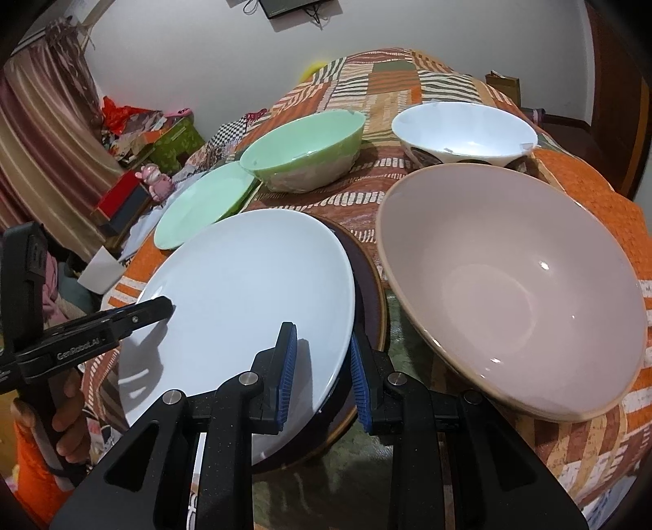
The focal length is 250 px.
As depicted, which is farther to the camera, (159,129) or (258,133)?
(159,129)

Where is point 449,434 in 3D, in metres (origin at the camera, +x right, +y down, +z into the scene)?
(0.043, 0.053, 0.061)

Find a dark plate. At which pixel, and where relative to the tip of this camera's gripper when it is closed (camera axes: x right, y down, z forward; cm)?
(368,294), offset (2.5, -2.4, 0.1)

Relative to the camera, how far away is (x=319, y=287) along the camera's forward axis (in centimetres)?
13.6

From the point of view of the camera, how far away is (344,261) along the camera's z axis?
131 mm

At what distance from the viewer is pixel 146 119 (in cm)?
136.1

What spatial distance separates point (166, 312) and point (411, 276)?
0.589ft

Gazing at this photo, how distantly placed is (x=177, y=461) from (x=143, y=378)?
13.5cm

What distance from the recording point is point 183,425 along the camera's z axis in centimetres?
5.7

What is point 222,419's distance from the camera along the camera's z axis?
0.186ft

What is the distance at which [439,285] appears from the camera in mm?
129

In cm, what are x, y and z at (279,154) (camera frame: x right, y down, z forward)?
(-4.9, -14.6, 29.0)

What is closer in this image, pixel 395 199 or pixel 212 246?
pixel 395 199

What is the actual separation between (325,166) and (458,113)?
17.3 centimetres

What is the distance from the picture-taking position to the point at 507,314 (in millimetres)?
109

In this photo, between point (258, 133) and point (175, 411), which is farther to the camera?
point (258, 133)

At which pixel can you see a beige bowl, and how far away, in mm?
(509, 285), 119 mm

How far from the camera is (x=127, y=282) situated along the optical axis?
289mm

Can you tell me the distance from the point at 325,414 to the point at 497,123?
0.985ft
